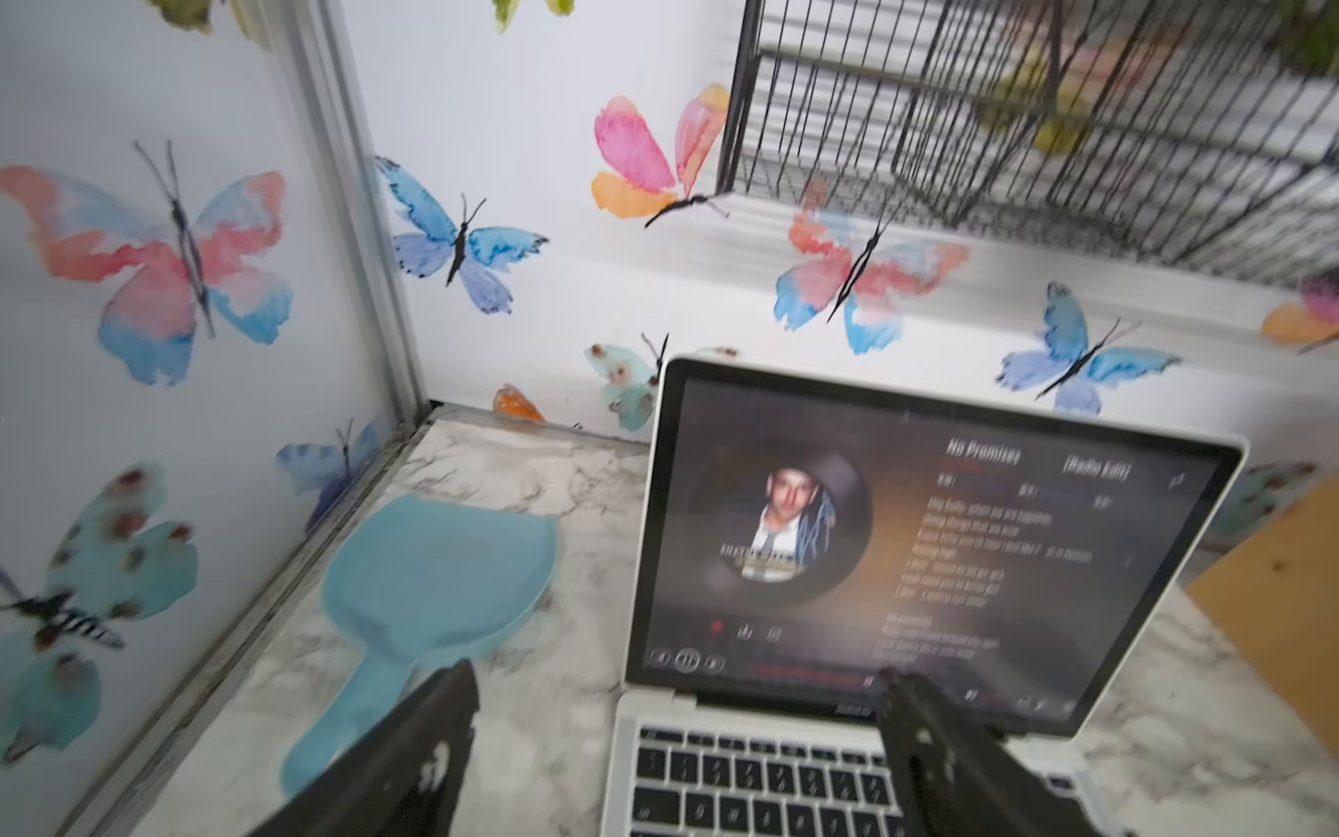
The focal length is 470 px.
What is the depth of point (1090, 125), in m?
0.316
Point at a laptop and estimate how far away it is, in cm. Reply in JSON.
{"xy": [867, 530], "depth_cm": 26.2}
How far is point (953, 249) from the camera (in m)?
0.384
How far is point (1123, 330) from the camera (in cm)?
39.8
